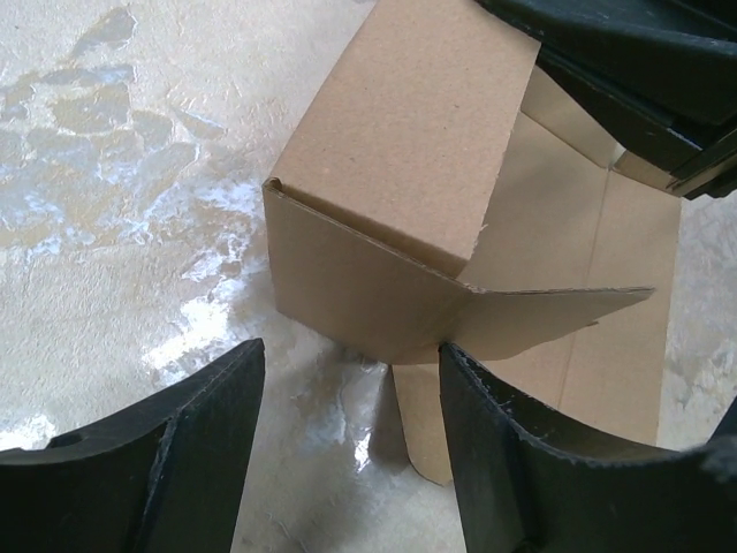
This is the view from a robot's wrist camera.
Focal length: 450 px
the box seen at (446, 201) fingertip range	6.6cm
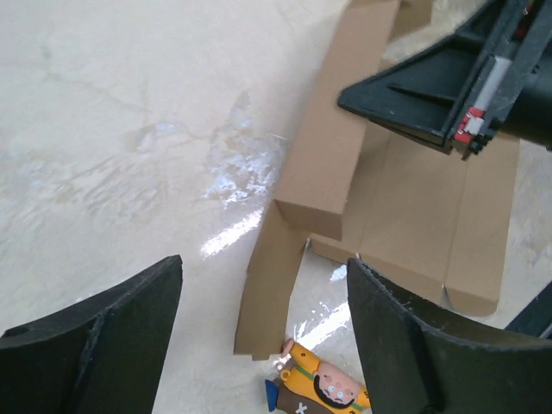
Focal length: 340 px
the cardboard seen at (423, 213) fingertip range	24.3cm
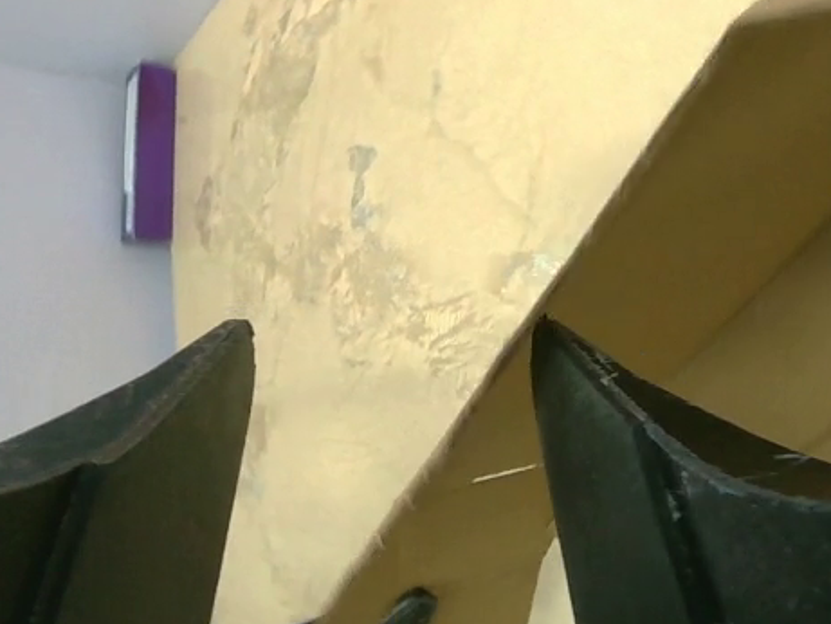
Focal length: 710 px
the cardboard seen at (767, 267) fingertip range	14.7cm
